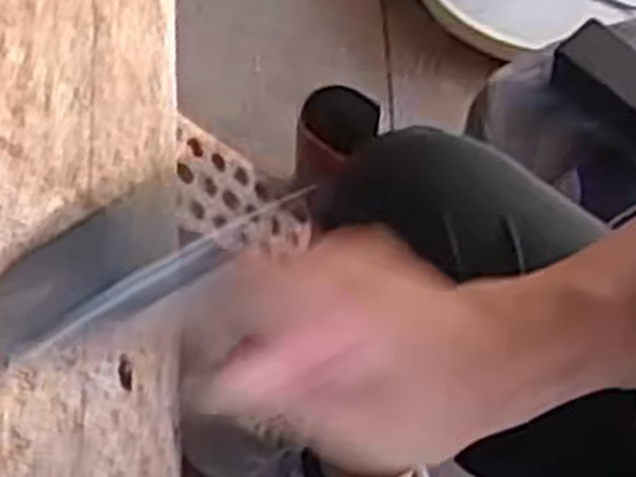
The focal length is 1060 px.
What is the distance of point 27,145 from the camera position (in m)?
0.47

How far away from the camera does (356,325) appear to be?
356 mm

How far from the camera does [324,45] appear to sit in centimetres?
128.3

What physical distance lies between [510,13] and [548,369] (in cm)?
87.5

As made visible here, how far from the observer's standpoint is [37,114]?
48.0 centimetres

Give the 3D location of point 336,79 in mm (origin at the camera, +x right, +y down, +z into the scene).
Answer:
(23, -190, 1269)

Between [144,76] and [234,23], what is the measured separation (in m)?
0.71

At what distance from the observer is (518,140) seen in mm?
887

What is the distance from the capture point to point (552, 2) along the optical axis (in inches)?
47.68

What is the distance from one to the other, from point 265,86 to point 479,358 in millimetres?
898

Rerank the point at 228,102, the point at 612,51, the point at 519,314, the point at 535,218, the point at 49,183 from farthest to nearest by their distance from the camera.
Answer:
the point at 228,102
the point at 612,51
the point at 535,218
the point at 49,183
the point at 519,314

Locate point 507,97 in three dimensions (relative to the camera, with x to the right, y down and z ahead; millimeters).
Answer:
(164, -122, 910)

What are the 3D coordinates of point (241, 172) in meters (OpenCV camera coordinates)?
(-0.070, -0.060, 0.975)

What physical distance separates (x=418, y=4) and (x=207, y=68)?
10.22 inches

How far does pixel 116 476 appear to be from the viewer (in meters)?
0.46

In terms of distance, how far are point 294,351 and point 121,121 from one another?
243 millimetres

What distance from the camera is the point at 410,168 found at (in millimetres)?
600

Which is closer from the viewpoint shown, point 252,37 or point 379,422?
point 379,422

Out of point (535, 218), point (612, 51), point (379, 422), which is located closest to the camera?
point (379, 422)

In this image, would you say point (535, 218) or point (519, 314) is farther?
point (535, 218)

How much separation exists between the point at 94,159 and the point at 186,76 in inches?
29.00

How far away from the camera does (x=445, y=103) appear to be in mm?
1188

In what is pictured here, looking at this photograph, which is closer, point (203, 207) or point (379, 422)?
point (379, 422)
